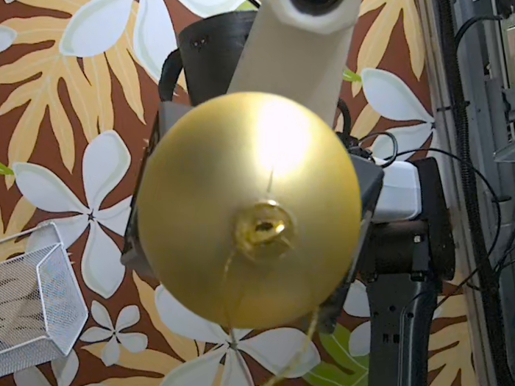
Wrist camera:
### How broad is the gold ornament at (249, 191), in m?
0.05 meters

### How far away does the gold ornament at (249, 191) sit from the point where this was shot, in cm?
11 centimeters

